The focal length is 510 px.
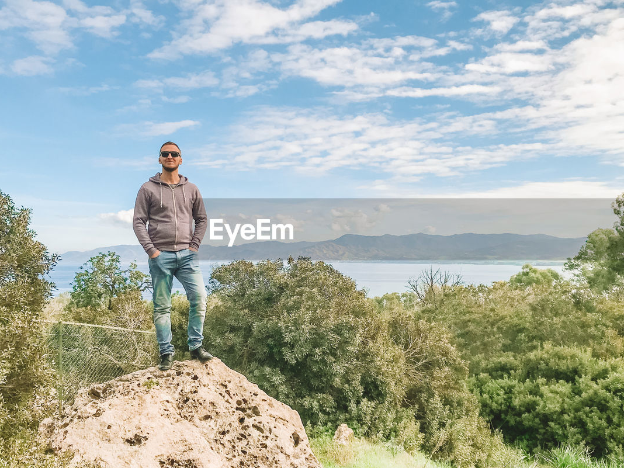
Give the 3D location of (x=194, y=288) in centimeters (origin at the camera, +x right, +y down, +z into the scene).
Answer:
(-156, 72, 679)

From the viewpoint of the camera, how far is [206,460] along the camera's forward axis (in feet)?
17.4

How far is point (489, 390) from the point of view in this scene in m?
21.5

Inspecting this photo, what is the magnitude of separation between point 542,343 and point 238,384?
73.1 ft

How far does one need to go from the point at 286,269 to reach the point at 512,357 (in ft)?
39.4

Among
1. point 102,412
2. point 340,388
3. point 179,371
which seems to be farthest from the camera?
point 340,388

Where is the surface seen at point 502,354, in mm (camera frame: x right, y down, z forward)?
(8777, 5549, 23929)

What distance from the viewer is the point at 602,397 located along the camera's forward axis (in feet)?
61.8

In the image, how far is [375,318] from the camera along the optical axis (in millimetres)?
17388

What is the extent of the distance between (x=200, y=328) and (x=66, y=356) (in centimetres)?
444

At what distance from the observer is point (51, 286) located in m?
7.96

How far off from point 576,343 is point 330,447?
17069 millimetres

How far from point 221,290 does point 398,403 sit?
6853 millimetres

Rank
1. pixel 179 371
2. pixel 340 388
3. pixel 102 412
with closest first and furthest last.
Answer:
pixel 102 412
pixel 179 371
pixel 340 388

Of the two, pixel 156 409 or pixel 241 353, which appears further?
pixel 241 353

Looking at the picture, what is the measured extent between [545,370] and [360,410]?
10488 mm

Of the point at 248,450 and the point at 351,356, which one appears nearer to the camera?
the point at 248,450

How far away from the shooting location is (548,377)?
21.7m

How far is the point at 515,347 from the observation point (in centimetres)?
2590

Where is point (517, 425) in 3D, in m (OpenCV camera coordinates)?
(8.28, 7.74, 21.02)

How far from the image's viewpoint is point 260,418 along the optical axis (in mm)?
6131

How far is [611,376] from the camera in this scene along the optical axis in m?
18.9

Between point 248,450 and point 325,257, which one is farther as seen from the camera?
point 325,257
